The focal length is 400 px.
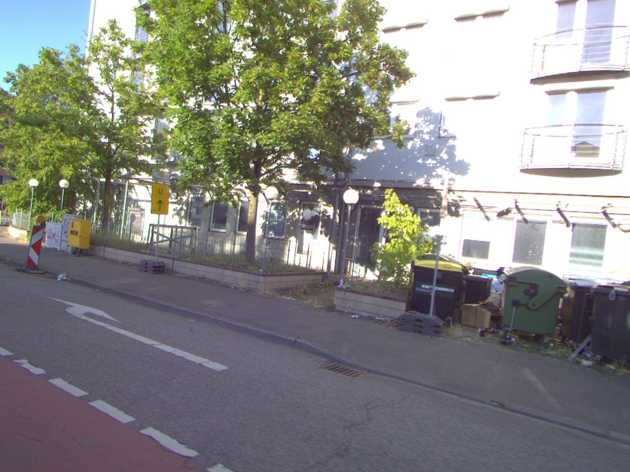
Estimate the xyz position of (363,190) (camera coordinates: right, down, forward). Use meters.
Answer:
(1.61, -1.44, 13.39)

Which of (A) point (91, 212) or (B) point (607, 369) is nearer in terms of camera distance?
(B) point (607, 369)

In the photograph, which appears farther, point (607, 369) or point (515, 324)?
point (515, 324)

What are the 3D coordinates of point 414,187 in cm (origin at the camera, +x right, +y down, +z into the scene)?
(354, -168, 1460)

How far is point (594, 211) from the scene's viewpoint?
40.2 feet

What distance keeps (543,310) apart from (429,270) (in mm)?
2206

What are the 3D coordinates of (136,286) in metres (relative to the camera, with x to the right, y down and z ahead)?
(-4.37, 1.20, 9.54)

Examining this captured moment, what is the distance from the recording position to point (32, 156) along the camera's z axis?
1853cm

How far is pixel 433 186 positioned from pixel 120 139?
1134cm

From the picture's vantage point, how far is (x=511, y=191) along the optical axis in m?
13.2

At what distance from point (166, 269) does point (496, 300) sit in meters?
9.22

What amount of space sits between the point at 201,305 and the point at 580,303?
24.1 feet

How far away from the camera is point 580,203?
12.4 meters

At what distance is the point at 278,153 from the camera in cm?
967

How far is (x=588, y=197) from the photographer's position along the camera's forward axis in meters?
12.4

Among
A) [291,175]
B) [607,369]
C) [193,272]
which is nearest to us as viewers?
[607,369]

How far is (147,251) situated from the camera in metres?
15.0

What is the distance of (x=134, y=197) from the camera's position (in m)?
21.4

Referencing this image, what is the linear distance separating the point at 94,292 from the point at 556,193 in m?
13.2

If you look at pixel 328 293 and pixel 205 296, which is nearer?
pixel 205 296

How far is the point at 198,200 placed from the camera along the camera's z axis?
19.4m

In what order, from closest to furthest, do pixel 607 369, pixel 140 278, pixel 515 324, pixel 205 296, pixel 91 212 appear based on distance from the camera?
pixel 607 369 < pixel 515 324 < pixel 205 296 < pixel 140 278 < pixel 91 212

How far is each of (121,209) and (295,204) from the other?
11217mm
